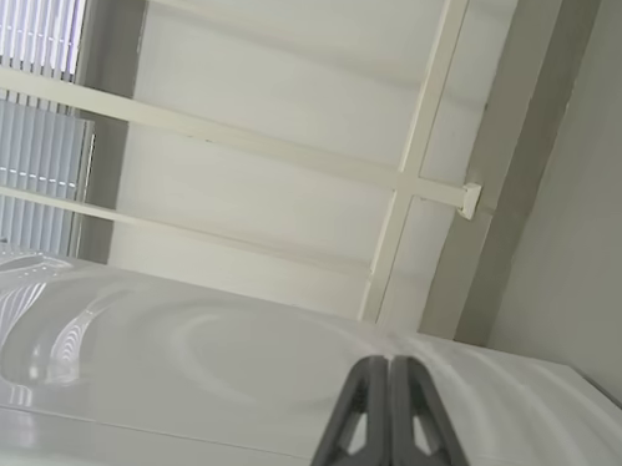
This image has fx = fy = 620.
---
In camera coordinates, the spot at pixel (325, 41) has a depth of 1.23 m.
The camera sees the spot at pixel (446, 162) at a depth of 1.33 m.
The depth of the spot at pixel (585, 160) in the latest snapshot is 1.05 m.
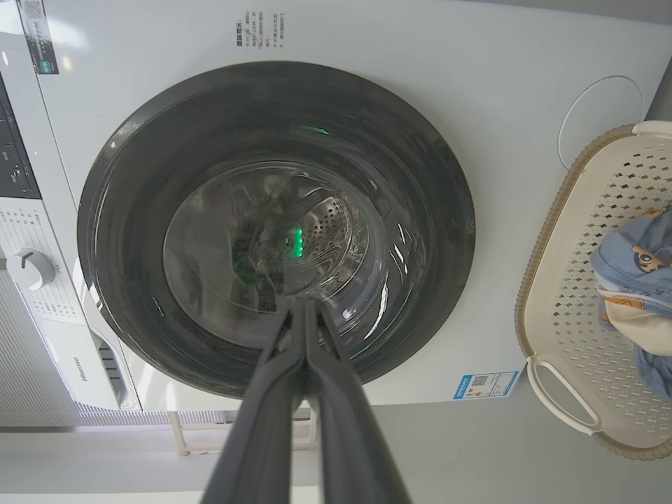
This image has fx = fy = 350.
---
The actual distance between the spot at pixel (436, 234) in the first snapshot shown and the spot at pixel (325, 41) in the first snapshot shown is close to 0.43 m.
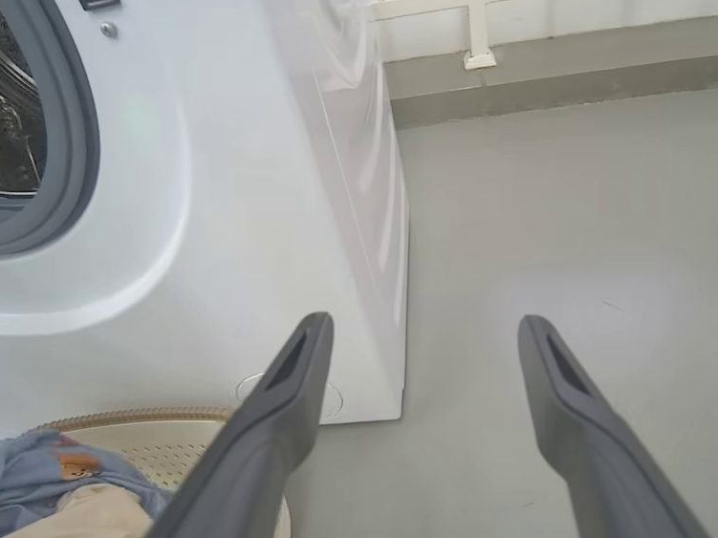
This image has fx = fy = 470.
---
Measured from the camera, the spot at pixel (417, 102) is 1.07 m away.
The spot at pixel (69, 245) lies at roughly 0.41 m from the camera.
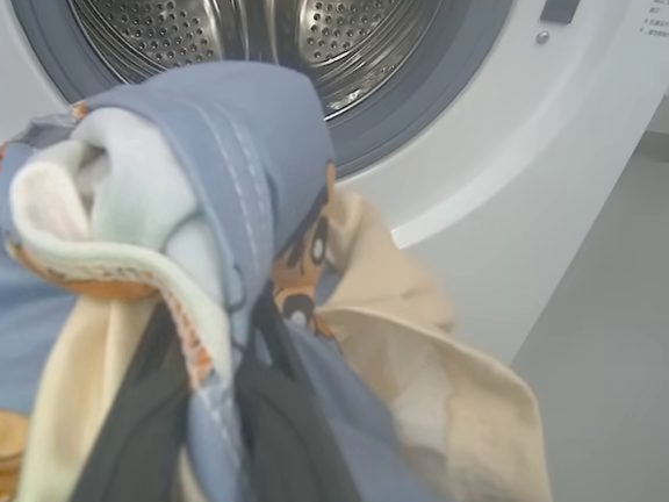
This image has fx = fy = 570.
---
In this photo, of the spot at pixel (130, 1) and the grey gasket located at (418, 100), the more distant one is the spot at pixel (130, 1).
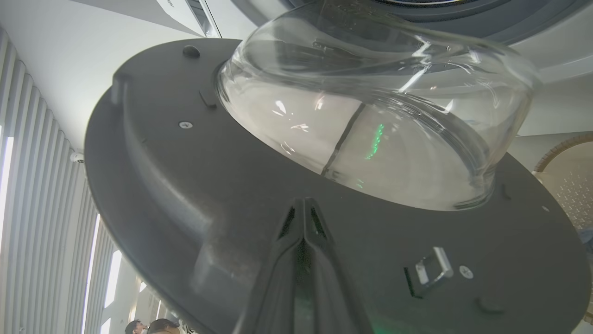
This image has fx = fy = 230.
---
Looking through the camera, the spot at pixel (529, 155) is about 0.51 m away.
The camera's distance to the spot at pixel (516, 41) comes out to 0.25 m.
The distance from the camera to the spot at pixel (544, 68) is 0.28 m.
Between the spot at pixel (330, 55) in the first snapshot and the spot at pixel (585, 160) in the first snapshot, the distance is 0.52 m.
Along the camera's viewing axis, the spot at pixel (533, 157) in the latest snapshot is 0.50 m out.
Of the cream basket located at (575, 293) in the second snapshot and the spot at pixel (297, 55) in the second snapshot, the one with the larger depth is the cream basket located at (575, 293) in the second snapshot.
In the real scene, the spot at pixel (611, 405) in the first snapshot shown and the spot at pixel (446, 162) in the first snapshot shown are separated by 0.72 m, point to point.
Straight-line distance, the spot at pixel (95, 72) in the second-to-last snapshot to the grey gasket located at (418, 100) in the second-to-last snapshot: 0.24 m.
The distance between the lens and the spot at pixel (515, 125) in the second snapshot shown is 0.42 m.
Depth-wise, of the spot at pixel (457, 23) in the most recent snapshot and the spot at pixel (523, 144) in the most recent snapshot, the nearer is the spot at pixel (457, 23) in the most recent snapshot.
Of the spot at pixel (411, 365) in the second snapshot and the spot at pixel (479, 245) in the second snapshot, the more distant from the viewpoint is the spot at pixel (411, 365) in the second snapshot.
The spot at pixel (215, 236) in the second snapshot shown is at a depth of 0.45 m.
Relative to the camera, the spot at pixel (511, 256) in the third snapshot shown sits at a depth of 0.71 m.
